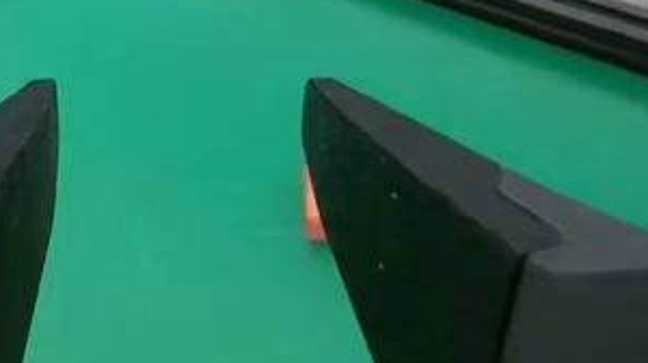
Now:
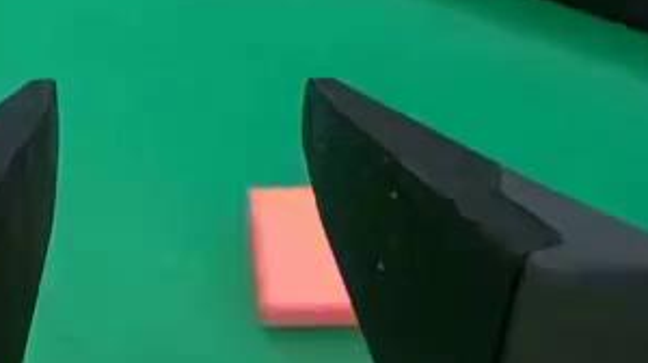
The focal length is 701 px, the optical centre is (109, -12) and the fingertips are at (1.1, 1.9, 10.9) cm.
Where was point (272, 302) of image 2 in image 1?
[313, 228]
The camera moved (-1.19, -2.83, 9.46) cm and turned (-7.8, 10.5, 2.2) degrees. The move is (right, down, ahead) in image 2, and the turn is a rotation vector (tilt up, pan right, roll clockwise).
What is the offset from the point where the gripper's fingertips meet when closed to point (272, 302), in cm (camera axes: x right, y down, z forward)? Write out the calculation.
Match in image 1: (313, 228)
Lens distortion: small
With the camera's turn undone = (313, 228) rotated by (7.8, -10.5, -2.2) degrees = (181, 114)
Parallax in y = 114 - 302 = -188 px
Pixels from centre = 114 - (-12) = 126 px
Depth = (focal length * move down - pixels from centre * move ahead) / parallax = (701 * (-2.83) - 126 * 9.46) / (-188) = (-1983.83 - 1191.96) / (-188) = -3175.79 / (-188) = 16.9 cm
Right of the camera = (x - centre x) * depth / focal length = (272 - 109) * 16.9 / 701 = 3.9 cm
Down from the camera = (y - centre y) * depth / focal length = (302 - (-12)) * 16.9 / 701 = 7.6 cm
From the fingertips = (right, down, depth) - fingertips = (3.9, 7.6, 16.9) - (1.1, 1.9, 10.9) = (2.8, 5.7, 6.0) cm
Is that point where the fingertips would close? no
